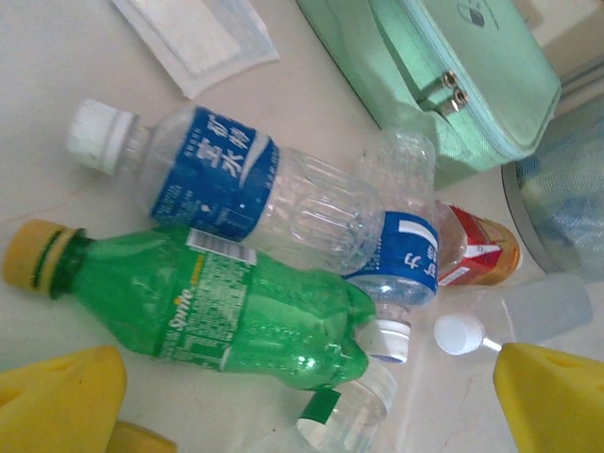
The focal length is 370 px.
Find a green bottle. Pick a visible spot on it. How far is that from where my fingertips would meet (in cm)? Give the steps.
Where the fingertips would meet: pixel (308, 364), depth ≈ 9.4 cm
Green bottle: pixel (183, 294), depth ≈ 14.7 cm
Ahead = object depth - fingertip depth = 14.7 - 9.4 = 5.3 cm
Right of the fingertips ≈ -4.9 cm
Down from the fingertips ≈ -0.7 cm
Straight-line distance = √(ahead² + right² + down²) = √(5.3² + (-4.9)² + (-0.7)²) = 7.3 cm
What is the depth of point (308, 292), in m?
0.172
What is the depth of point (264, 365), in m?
0.164
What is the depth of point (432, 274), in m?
0.229
